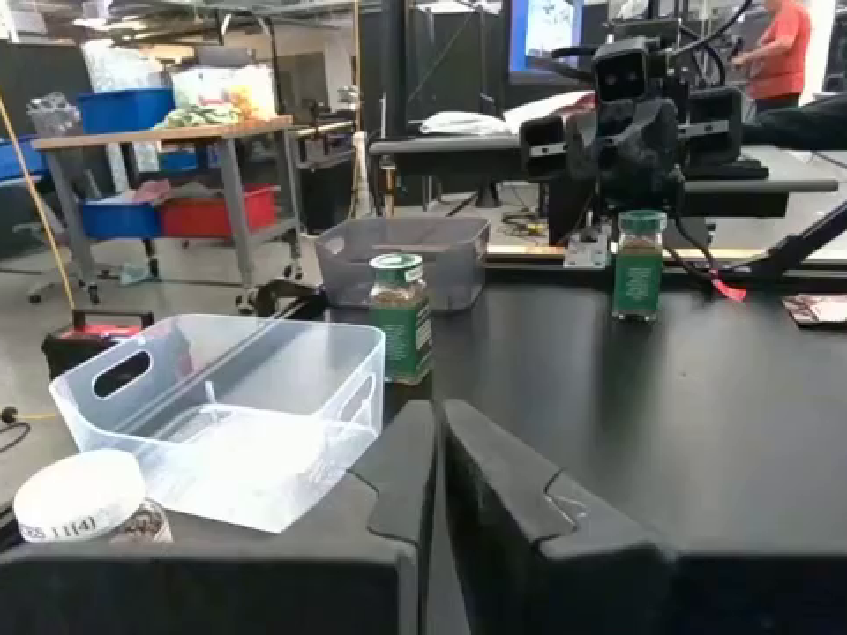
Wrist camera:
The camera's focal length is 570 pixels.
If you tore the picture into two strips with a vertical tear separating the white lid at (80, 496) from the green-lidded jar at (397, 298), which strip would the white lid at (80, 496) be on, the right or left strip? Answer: left
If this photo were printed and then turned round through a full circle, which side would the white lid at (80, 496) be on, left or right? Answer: left
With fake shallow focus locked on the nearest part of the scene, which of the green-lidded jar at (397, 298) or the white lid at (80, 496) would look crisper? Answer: the white lid
